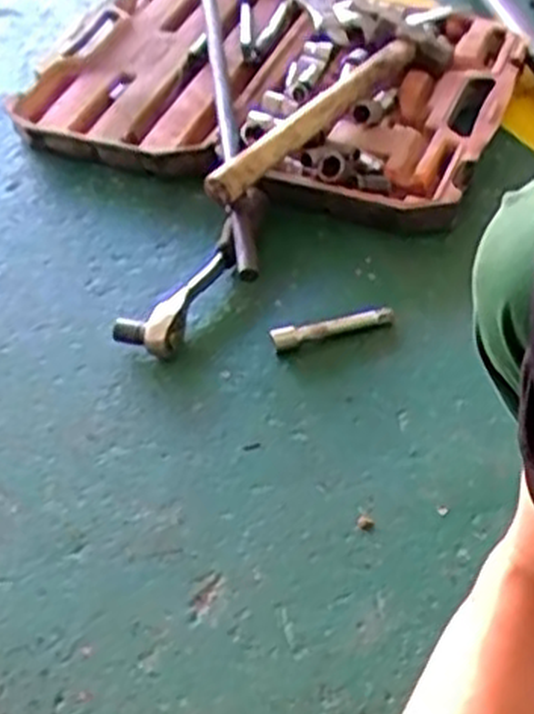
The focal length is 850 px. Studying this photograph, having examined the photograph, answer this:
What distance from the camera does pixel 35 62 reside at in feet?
3.996

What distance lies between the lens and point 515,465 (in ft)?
2.356

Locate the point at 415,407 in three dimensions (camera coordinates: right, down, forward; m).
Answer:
(0.138, 0.047, 0.780)

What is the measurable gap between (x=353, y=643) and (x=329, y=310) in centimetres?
34.9

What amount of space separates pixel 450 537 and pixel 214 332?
1.062 feet

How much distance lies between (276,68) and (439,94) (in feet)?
0.680

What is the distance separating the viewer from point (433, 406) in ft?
2.551

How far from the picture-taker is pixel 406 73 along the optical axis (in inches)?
42.06

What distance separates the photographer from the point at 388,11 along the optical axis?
112.5cm

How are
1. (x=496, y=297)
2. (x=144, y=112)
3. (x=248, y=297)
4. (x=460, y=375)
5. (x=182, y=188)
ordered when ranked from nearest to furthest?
1. (x=496, y=297)
2. (x=460, y=375)
3. (x=248, y=297)
4. (x=182, y=188)
5. (x=144, y=112)

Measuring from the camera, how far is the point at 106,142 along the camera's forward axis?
3.525ft

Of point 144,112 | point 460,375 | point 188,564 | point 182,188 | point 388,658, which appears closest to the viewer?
point 388,658

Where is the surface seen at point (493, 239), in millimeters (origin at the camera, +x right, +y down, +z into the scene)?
(109, -56, 405)

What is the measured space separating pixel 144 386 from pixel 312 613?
11.32 inches

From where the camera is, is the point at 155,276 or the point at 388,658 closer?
the point at 388,658

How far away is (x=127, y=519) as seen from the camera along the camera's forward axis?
0.727 m

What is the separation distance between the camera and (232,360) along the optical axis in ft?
2.737

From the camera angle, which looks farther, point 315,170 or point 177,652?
point 315,170

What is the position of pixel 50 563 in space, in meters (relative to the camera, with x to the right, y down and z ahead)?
(-0.179, 0.172, 0.704)

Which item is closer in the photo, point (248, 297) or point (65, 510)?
point (65, 510)

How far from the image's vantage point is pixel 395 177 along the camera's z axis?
0.935 meters

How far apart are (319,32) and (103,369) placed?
57.6 cm

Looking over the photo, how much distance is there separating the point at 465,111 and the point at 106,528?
0.645m
